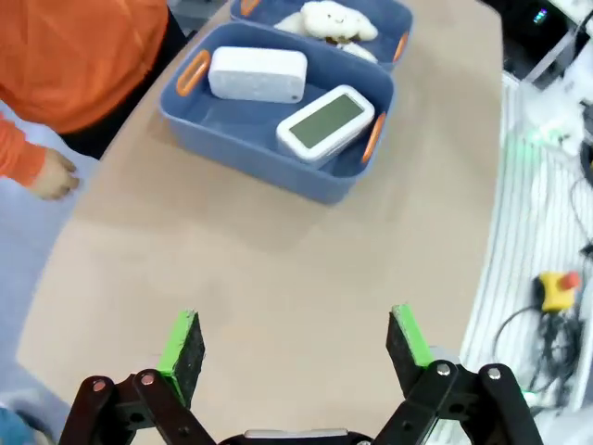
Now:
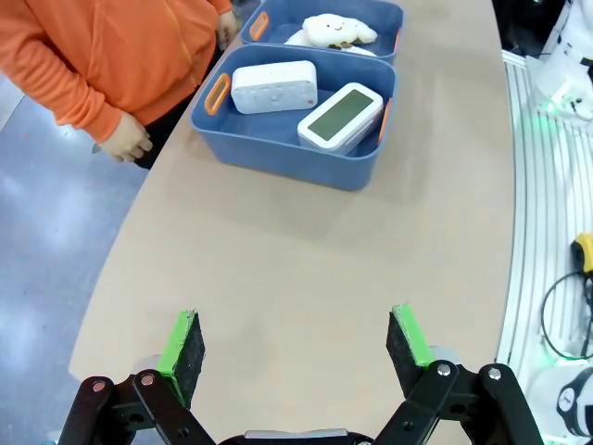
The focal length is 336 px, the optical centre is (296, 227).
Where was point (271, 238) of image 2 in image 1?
[233, 246]
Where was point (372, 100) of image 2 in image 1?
[362, 110]
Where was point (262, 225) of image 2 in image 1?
[224, 230]
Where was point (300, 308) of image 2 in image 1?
[257, 326]
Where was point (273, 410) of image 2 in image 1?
[221, 427]
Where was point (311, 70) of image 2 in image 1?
[302, 64]
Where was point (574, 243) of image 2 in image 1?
[537, 279]
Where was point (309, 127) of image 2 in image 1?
[291, 129]
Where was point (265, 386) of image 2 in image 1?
[214, 403]
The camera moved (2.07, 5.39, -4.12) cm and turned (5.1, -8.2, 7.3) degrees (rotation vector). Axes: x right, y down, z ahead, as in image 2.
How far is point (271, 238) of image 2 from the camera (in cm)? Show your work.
Match in image 1: (233, 246)
Lens distortion: small
Corrected for the turn = (233, 246) rotated by (-5.1, 8.2, -7.3) degrees = (286, 280)
Shift in y = 280 - 238 = 42 px
Pixels from centre = 280 - 227 = 53 px
Depth = (focal length * move down - pixels from centre * move ahead) / shift = (336 * 5.39 - 53 * (-4.12)) / 42 = (1811.04 - (-218.36)) / 42 = 2029.4 / 42 = 48.3 cm
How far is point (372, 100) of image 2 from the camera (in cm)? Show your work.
Match in image 1: (362, 110)
Lens distortion: too large to triangulate
Depth by eye ~ 47.7 cm
